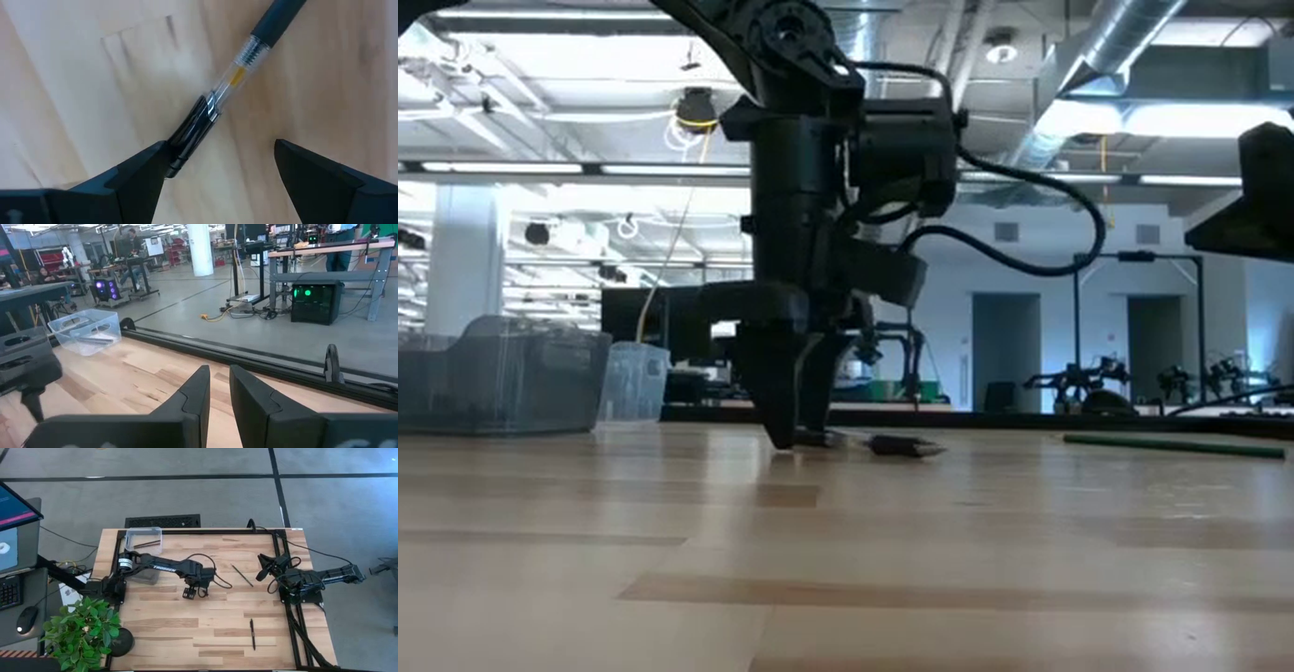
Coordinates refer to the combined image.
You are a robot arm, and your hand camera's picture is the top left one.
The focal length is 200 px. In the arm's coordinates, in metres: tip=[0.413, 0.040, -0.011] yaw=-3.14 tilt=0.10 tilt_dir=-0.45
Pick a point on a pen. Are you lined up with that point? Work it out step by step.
Pen: pixel (217, 102)
Where the gripper would land: (219, 149)
Offset right in the picture ≈ -0.002 m
Offset up in the picture ≈ 0.028 m
Picture right, in the arm's axes = (cos(yaw), sin(yaw)) = (cos(-3.14), sin(-3.14)) = (-1.000, -0.002)
Picture up, in the arm's axes = (-sin(yaw), cos(yaw)) = (0.002, -1.000)
Move = offset right × picture right + offset up × picture up = -0.002 × (-1.000, -0.002) + 0.028 × (0.002, -1.000) = (0.002, -0.028) m
Target = tip + move = (0.413, 0.040) + (0.002, -0.028) = (0.415, 0.012) m
Length of the move = √(0.002² + (-0.028)²) = 0.028 m
Lined up (within 0.02 m)? 0.028 ≥ 0.02, so no
